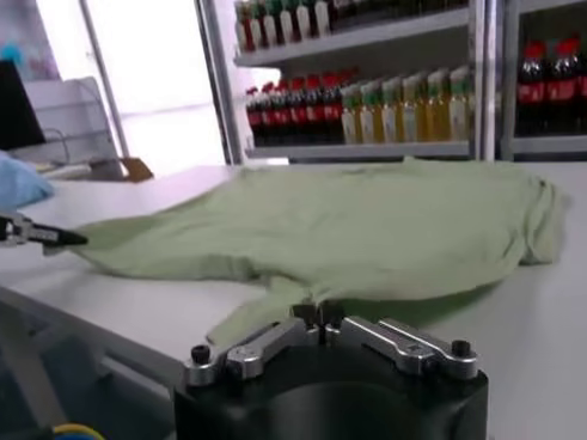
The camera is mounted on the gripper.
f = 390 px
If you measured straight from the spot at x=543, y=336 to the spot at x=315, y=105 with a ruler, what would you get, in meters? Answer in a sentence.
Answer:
The real-world distance between the spot at x=543, y=336 and the spot at x=315, y=105 is approximately 1.235m.
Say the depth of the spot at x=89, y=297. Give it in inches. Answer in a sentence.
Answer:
Measured from the camera, the spot at x=89, y=297 is 17.0in away.
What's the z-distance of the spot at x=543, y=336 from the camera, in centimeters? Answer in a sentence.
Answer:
The camera is separated from the spot at x=543, y=336 by 26.8cm.
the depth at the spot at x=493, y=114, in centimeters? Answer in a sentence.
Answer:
In camera coordinates, the spot at x=493, y=114 has a depth of 99.0cm.
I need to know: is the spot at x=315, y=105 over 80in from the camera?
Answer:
No
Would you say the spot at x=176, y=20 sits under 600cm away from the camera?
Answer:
Yes
